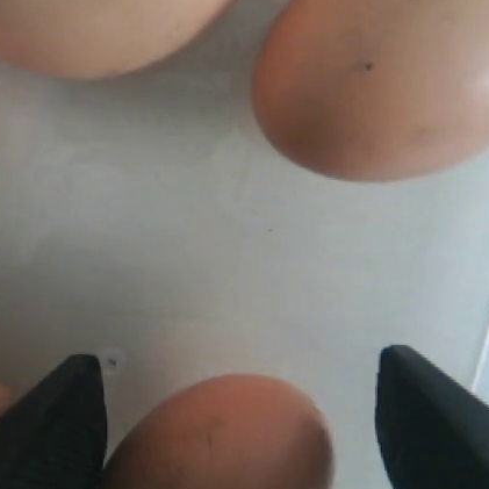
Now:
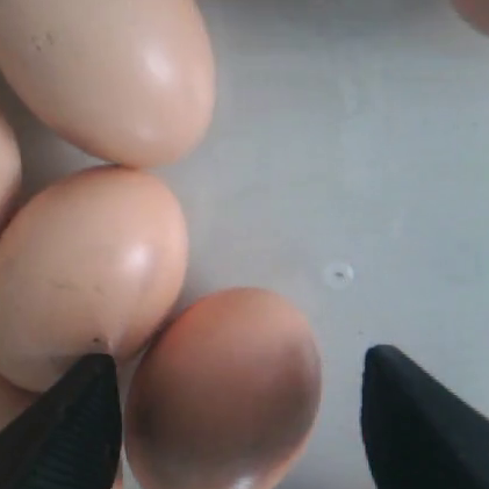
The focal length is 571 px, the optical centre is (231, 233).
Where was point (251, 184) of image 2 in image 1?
[34, 248]
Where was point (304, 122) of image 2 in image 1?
[105, 191]
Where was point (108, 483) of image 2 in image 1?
on the gripper
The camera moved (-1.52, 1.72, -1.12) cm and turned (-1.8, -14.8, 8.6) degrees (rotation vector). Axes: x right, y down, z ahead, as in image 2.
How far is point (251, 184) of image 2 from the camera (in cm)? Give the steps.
Match in image 1: (34, 248)
Lens distortion: small
With the camera's turn undone = (34, 248) rotated by (1.8, 14.8, -8.6) degrees = (191, 247)
Parallax in y = 247 - 184 = 63 px
Pixels from centre = 247 - 233 = 14 px
Depth = (focal length * move down - pixels from centre * move ahead) / parallax = (571 * 1.72 - 14 * (-1.12)) / 63 = (982.12 - (-15.68)) / 63 = 997.8 / 63 = 15.8 cm
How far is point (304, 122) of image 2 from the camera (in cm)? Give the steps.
Match in image 1: (105, 191)
Lens distortion: small
With the camera's turn undone = (105, 191) rotated by (1.8, 14.8, -8.6) degrees = (248, 182)
Parallax in y = 182 - 122 = 60 px
Pixels from centre = 182 - 233 = -51 px
Depth = (focal length * move down - pixels from centre * move ahead) / parallax = (571 * 1.72 - (-51) * (-1.12)) / 60 = (982.12 - 57.12) / 60 = 925 / 60 = 15.4 cm
